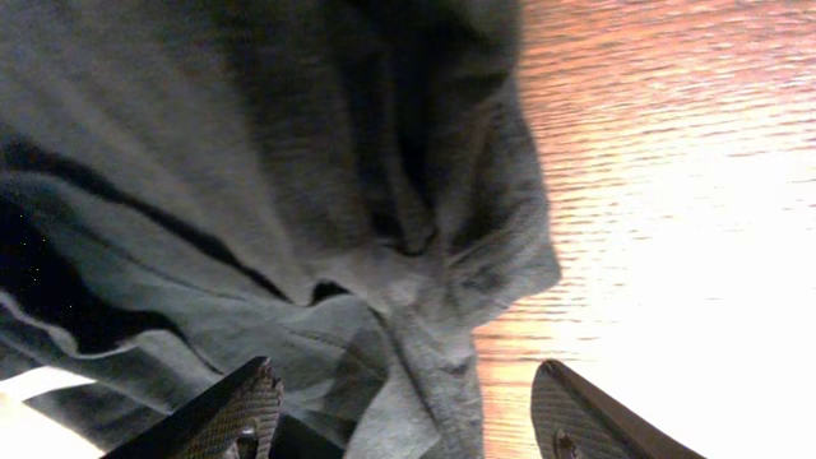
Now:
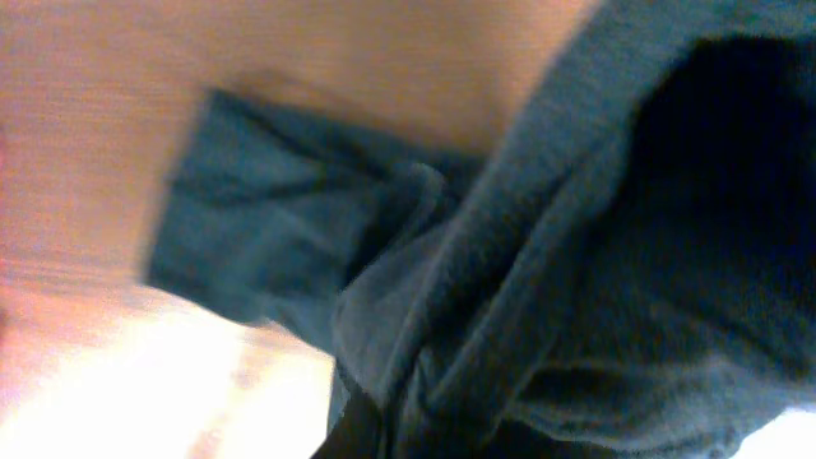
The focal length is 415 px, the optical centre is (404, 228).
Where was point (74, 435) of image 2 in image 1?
out of view
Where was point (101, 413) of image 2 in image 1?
out of view
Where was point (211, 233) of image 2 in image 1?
out of view
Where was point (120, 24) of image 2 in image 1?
out of view
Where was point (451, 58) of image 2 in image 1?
out of view
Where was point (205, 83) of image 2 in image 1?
out of view
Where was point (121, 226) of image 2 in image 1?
out of view
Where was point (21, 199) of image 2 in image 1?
out of view
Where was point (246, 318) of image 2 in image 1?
out of view
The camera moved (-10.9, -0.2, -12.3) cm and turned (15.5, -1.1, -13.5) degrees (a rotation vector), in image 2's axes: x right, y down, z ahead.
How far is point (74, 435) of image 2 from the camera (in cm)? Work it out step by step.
Match in image 1: out of view, so can't triangulate
Depth by eye: about 42.0 cm
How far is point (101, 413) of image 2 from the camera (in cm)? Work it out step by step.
Match in image 1: out of view, so can't triangulate
Depth by eye: about 40.2 cm
